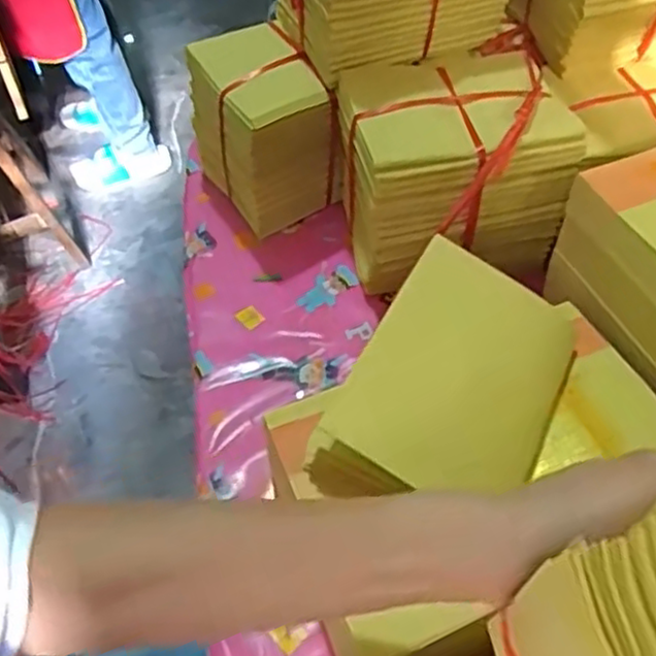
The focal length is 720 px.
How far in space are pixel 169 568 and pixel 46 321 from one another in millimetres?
1376

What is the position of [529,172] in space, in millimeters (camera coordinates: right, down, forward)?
(151, -116, 527)

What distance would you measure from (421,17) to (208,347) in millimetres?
319

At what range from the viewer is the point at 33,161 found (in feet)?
5.841

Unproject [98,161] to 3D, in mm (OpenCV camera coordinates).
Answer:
(-574, -419, 1794)

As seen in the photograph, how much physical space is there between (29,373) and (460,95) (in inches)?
46.23

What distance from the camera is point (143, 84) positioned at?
6.511ft

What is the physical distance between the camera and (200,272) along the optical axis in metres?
0.649

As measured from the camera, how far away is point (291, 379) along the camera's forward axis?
1.880 ft

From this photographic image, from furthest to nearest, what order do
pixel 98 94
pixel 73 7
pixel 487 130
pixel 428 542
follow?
pixel 98 94 → pixel 73 7 → pixel 487 130 → pixel 428 542

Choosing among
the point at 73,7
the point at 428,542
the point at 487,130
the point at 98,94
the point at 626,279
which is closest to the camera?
the point at 428,542

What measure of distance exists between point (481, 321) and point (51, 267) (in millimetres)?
1386

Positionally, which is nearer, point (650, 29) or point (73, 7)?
point (650, 29)

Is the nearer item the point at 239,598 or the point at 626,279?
the point at 239,598

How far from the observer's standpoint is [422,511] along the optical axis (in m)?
0.311

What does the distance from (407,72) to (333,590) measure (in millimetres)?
425

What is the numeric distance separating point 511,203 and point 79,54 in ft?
4.317

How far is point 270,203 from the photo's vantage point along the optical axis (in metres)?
0.643

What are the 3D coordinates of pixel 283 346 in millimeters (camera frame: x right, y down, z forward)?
(-37, 14, 604)

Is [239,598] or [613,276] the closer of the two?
[239,598]

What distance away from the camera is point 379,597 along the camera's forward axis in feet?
1.040

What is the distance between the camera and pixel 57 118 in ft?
6.274

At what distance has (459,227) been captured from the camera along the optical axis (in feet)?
1.829
